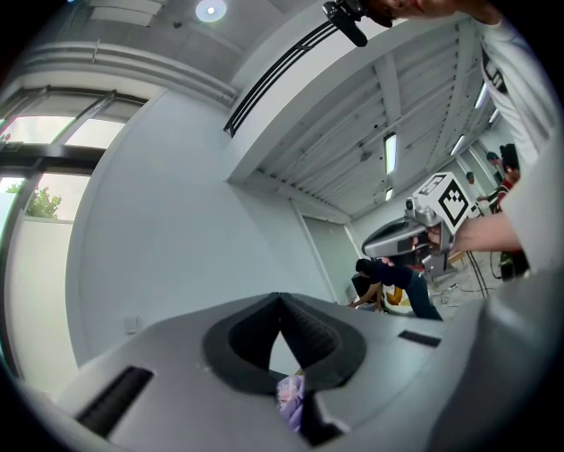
Query: I'd like the distance from the camera to the surface at (158, 253).
Result: 60.0 centimeters
Query: Depth reading at the surface at (233, 110)?
Result: 198.5 centimeters
Query: Estimate the distance between the camera and the surface at (266, 236).
Result: 133.4 centimeters
Query: Report the depth value at the surface at (213, 175).
Result: 118.9 centimeters
Query: What is the distance between the camera and the surface at (161, 203)?
Result: 72.2 centimeters
